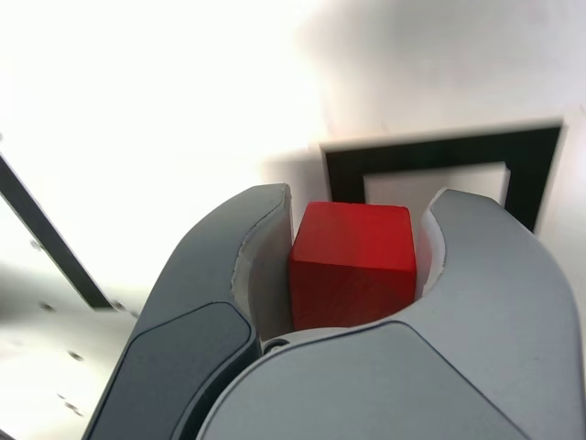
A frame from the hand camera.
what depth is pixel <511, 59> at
13.0 cm.
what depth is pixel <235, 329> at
7.0 cm.
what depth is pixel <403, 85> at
14.1 cm.
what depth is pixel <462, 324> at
6.1 cm.
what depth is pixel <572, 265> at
18.2 cm.
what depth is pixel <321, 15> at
13.0 cm.
